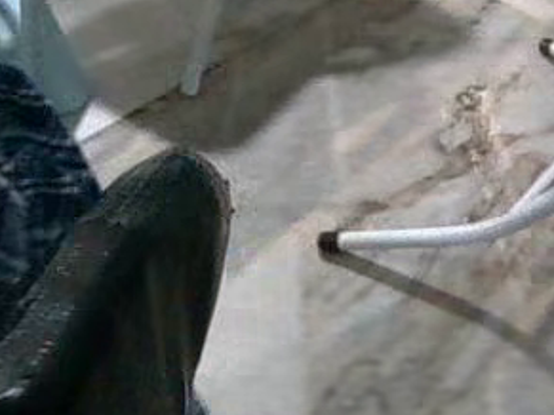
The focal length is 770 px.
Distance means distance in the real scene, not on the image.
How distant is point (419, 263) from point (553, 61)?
489 mm

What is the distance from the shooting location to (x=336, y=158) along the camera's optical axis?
1.10 meters

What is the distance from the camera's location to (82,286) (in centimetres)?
7.0

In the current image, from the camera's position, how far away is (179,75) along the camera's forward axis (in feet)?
3.97

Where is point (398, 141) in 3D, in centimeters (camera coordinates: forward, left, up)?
(112.1, -18.0, 9.6)

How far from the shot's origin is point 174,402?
87 mm

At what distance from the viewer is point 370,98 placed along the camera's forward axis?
1.18 metres

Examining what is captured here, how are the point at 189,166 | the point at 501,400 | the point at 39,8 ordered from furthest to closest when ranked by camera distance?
the point at 39,8, the point at 501,400, the point at 189,166

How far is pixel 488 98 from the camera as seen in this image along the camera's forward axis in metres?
1.18

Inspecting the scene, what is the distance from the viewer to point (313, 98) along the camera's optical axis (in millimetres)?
1179

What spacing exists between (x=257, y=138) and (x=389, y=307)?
0.33m

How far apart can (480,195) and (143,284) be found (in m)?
1.02

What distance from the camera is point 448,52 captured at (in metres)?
1.25

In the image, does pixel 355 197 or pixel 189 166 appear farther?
pixel 355 197

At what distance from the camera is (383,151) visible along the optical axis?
1.11 meters

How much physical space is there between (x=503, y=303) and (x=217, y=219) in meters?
0.90

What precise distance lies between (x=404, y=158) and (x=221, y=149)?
0.853 ft

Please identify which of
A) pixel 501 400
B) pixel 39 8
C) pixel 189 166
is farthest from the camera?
pixel 39 8

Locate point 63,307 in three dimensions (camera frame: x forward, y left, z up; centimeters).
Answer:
(6.8, 1.7, -0.8)

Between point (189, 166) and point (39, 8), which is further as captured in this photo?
point (39, 8)

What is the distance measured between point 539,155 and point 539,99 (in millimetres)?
121

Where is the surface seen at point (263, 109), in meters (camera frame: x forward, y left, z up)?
(1.164, 0.017, 0.146)
